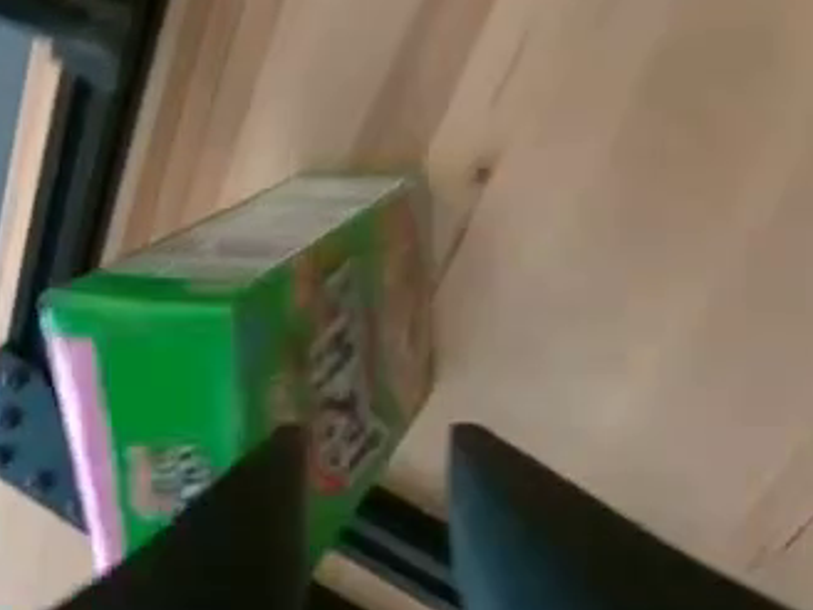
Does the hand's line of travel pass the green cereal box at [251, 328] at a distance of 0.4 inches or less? No.
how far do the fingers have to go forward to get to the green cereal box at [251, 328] 0.033 metres.
